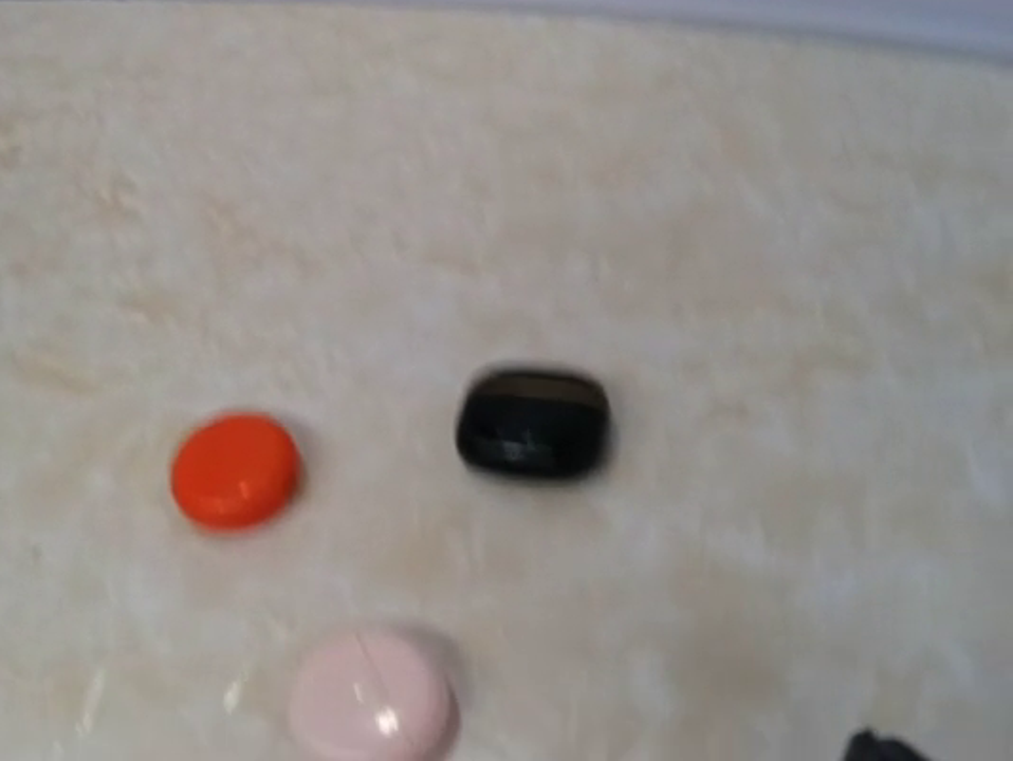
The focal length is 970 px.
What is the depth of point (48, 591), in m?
0.349
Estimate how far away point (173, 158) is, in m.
0.535
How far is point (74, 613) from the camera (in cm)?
33.9
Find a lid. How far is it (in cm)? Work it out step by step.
Location: (236, 471)
Edge pixels: (171, 471), (298, 471)
Span in pixels = 298 - 171 = 127 px
True span ≈ 4.8 cm
Depth = focal length * true span / span in pixels = 970 * 4.8 / 127 = 36.7 cm
